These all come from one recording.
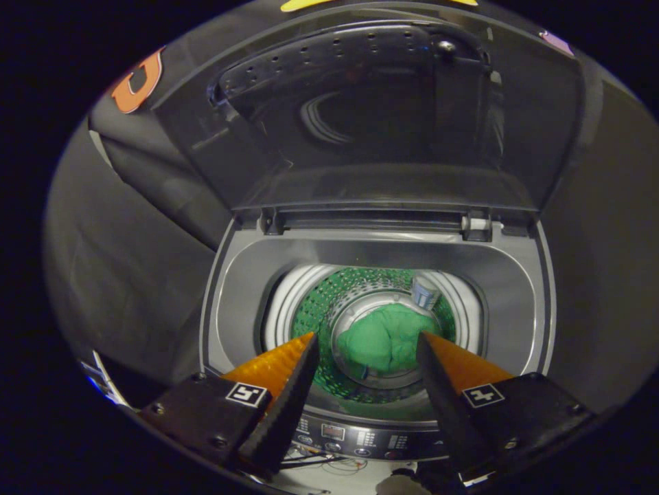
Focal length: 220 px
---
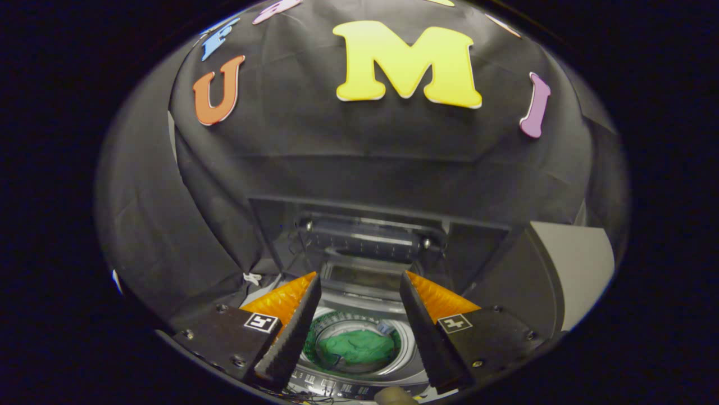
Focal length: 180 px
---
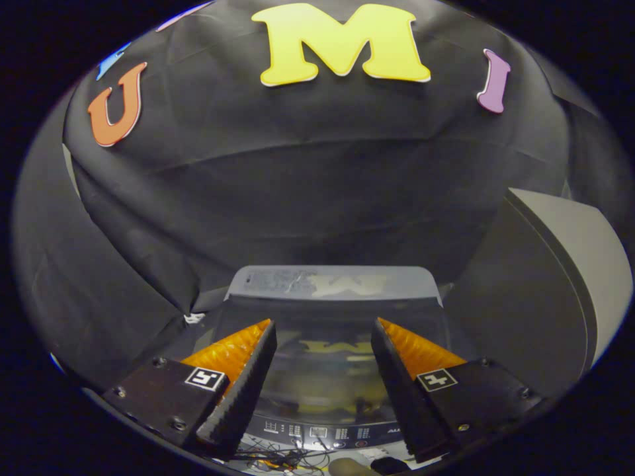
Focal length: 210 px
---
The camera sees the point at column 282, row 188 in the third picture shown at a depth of 0.541 m.
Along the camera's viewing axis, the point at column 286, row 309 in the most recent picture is 0.280 m out.
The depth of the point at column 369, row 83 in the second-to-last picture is 0.339 m.
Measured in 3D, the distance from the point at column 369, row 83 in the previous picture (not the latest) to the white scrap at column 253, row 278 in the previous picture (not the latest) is 1.245 m.
